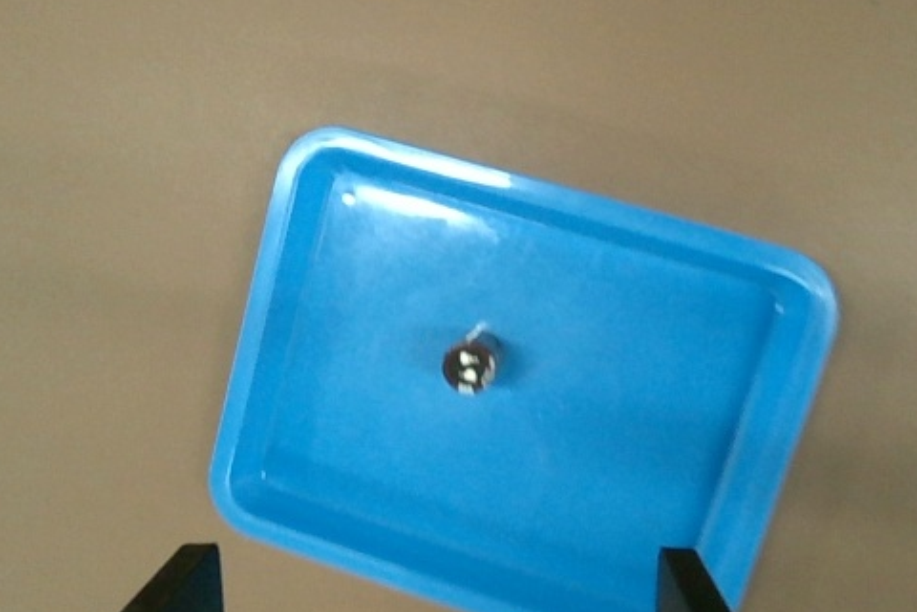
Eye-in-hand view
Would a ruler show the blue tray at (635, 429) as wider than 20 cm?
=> Yep.
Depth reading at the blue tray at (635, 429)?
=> That's 46.0 cm.
